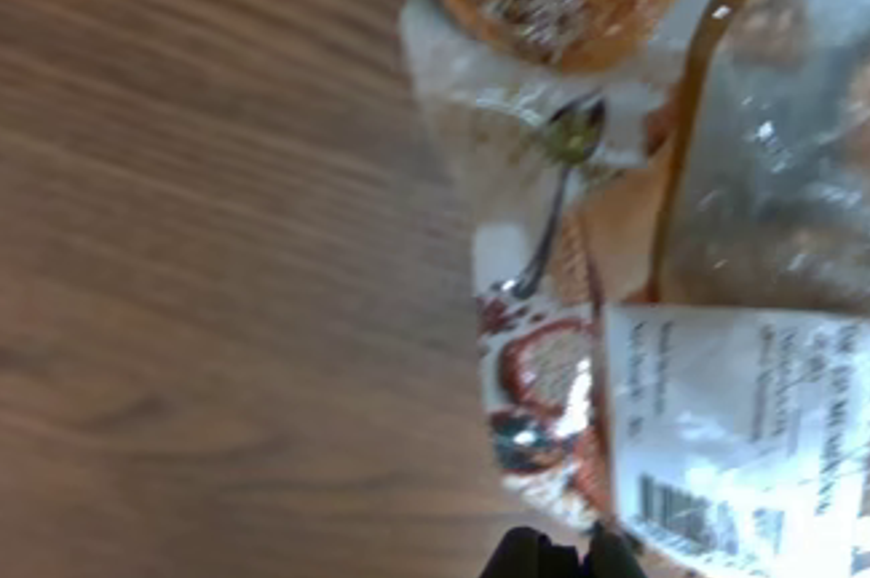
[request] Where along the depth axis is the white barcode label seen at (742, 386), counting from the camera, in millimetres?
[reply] 119 millimetres.
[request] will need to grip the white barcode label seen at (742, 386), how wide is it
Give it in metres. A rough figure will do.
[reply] 0.03 metres.
